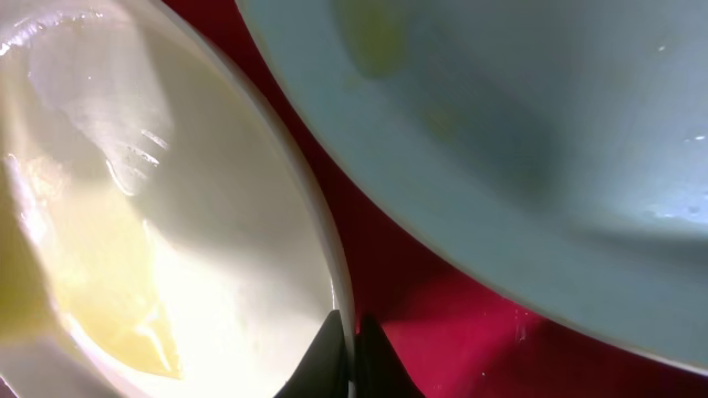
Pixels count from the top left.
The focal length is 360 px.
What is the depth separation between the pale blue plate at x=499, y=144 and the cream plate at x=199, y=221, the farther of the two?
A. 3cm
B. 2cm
A
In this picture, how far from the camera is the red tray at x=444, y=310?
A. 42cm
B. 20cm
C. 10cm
C
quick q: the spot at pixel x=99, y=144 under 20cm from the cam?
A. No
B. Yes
B
